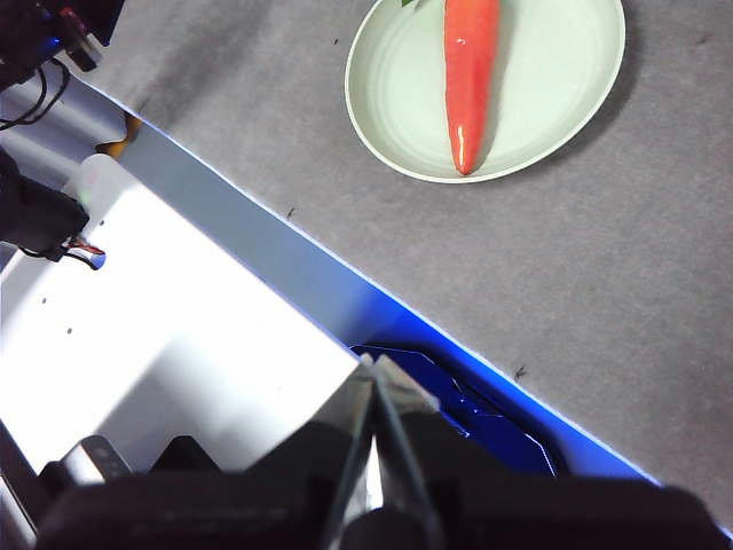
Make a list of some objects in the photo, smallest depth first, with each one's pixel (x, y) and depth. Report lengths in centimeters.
- orange carrot: [471, 26]; 36.7 cm
- light green plate: [557, 63]; 37.0 cm

